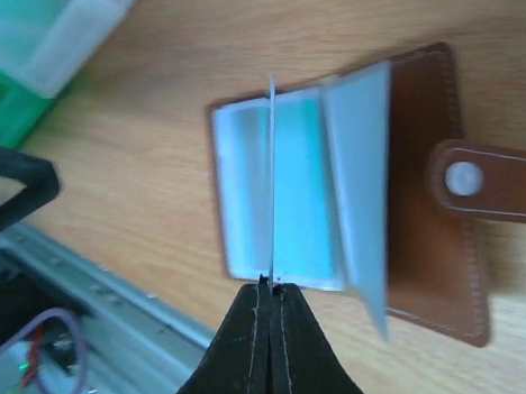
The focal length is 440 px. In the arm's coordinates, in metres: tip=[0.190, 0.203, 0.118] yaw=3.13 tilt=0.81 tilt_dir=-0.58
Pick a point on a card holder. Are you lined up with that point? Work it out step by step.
Card holder: pixel (383, 186)
Going straight down, the gripper lands at: (439, 228)
Gap right in the picture: about -0.022 m
Gap up in the picture: about 0.015 m
Picture right, in the arm's axes = (cos(yaw), sin(yaw)) = (cos(3.13), sin(3.13)) = (-1.000, 0.012)
Picture up, in the arm's axes = (-sin(yaw), cos(yaw)) = (-0.012, -1.000)
Move = gap right * picture right + gap up * picture up = -0.022 * (-1.000, 0.012) + 0.015 * (-0.012, -1.000) = (0.022, -0.015) m
New position = tip + move = (0.190, 0.203) + (0.022, -0.015) = (0.212, 0.188) m
Distance to move = sqrt(0.022^2 + (-0.015)^2) = 0.027 m
Lined up (within 0.02 m)? 0.027 >= 0.02, so no
